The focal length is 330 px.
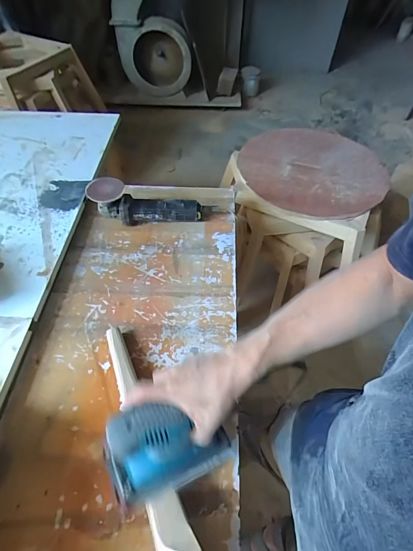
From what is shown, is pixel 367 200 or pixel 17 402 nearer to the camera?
pixel 17 402

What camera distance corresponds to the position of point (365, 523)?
0.29m

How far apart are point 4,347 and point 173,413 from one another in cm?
43.3

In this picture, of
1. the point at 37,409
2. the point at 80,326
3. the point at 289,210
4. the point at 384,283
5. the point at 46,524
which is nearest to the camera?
the point at 384,283

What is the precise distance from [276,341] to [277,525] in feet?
3.12

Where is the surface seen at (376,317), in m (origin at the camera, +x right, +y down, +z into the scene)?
(0.204, 0.051, 0.399)

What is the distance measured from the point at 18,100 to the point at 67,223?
1.15 meters

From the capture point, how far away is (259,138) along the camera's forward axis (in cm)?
128.4

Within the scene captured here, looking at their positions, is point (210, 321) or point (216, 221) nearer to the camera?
point (210, 321)

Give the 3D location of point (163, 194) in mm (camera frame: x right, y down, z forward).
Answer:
(-131, -246, 1006)

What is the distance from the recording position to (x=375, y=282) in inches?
15.26

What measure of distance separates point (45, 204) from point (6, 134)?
44.6cm

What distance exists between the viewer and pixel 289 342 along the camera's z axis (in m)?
0.41

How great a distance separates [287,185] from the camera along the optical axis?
1120 mm

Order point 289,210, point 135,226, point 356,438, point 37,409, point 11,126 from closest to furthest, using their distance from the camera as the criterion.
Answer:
point 356,438
point 37,409
point 135,226
point 289,210
point 11,126

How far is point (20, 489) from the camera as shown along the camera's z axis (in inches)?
21.41

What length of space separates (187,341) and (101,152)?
0.74m

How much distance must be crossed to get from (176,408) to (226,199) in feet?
2.31

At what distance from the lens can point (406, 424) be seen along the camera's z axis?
0.25 meters

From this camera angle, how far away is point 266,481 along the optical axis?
114.7 centimetres

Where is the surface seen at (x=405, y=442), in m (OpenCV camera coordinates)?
(0.147, 0.124, 0.245)

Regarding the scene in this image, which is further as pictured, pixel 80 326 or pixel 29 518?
pixel 80 326

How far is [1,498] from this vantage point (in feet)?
1.76
